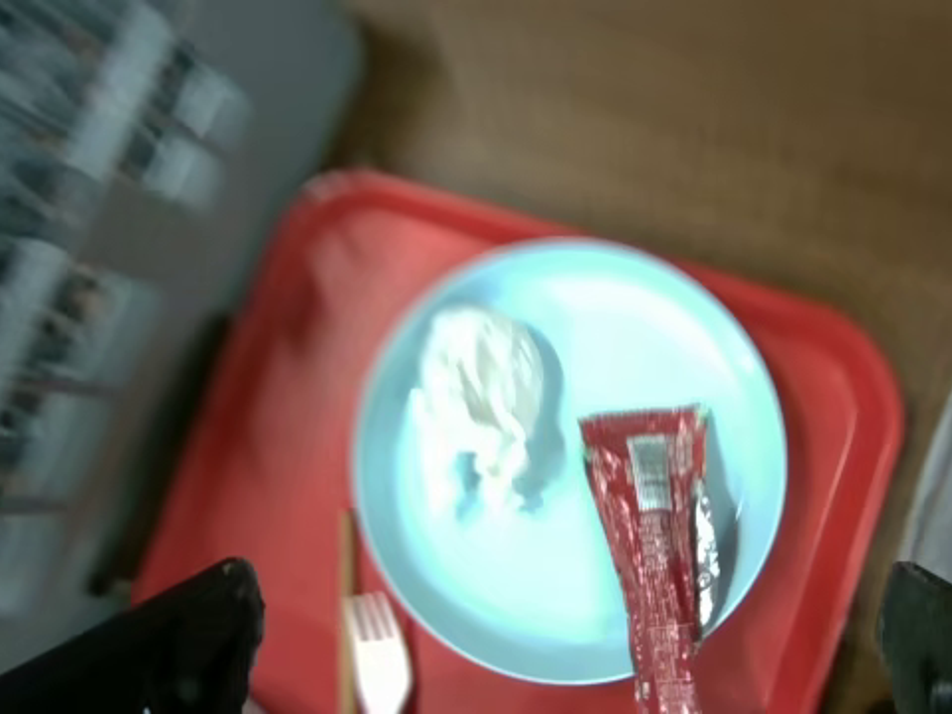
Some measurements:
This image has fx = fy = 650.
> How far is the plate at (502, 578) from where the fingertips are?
20.4 cm in a straight line.
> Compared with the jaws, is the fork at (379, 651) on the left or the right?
For the fork at (379, 651), it's left.
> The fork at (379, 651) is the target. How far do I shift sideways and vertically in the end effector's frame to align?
Aligning the claw with the fork at (379, 651) in the gripper's frame takes 8.6 cm left and 17.0 cm down.
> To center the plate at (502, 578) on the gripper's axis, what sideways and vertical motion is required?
It's 3.0 cm left and 13.8 cm down in the gripper's frame.
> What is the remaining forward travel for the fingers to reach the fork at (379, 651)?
13.5 cm in the pointing direction.
